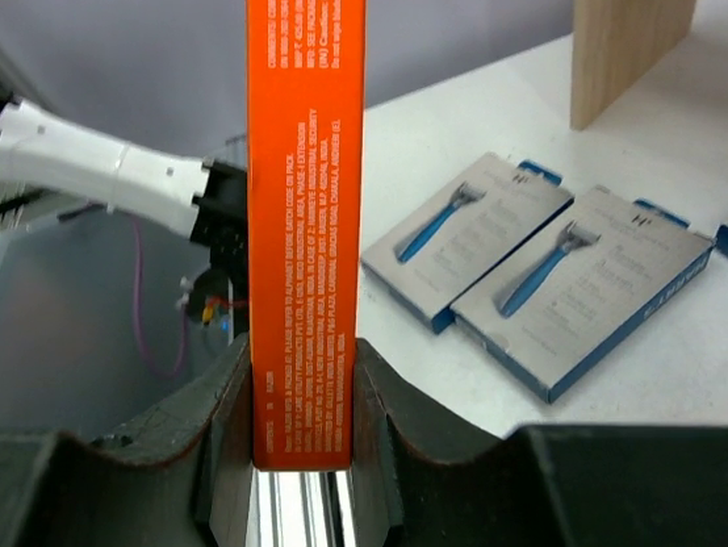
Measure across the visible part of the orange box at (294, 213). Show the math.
Physical span: about 2.4 cm
Edges: (249, 213), (359, 213)
Apparent span = 359 - 249 = 110 px
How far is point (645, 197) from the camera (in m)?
0.502
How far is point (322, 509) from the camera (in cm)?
43.5
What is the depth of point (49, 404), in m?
0.620
